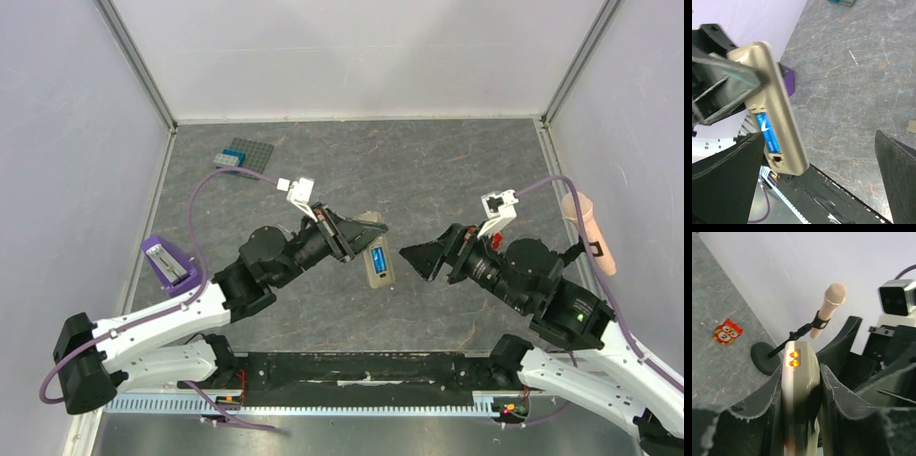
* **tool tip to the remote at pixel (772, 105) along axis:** 1.4 inches.
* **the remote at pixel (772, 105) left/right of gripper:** Left.
